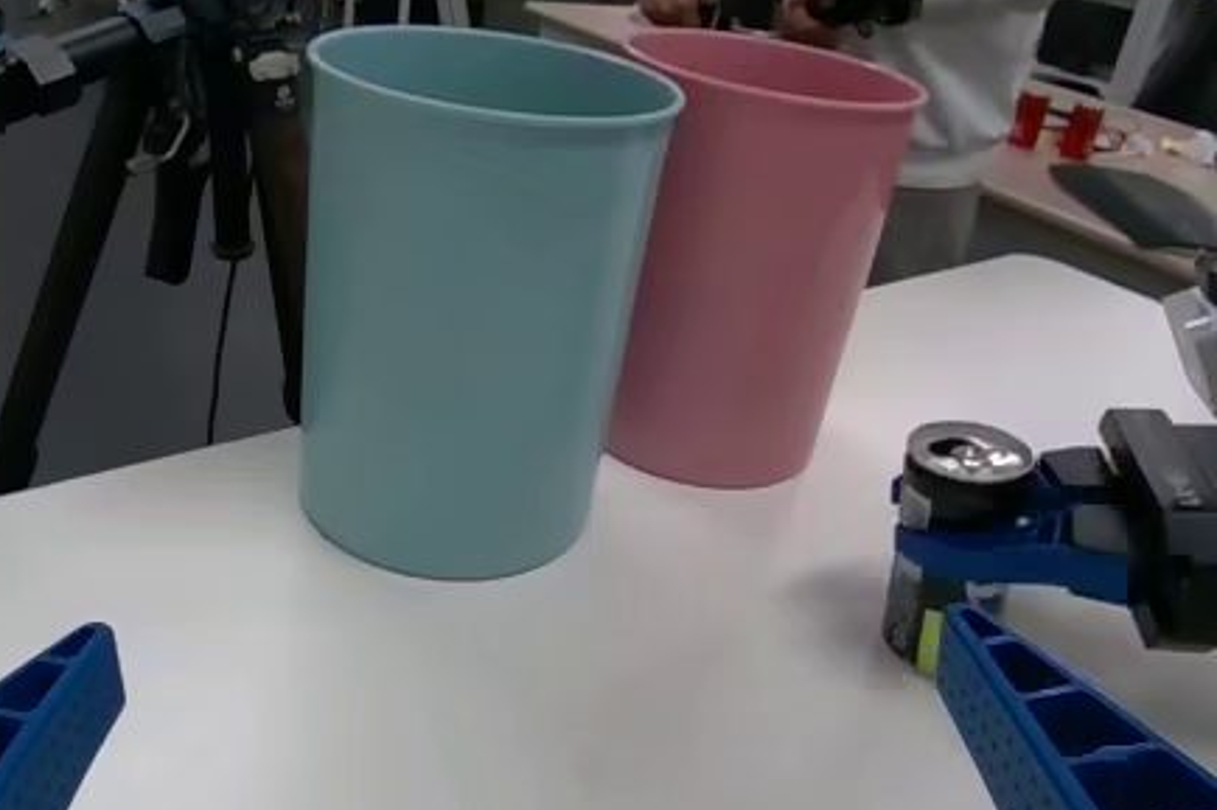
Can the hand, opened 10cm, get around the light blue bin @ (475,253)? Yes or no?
no

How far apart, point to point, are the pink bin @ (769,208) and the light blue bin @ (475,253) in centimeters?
16.9cm

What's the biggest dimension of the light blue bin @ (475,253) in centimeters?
24.9cm

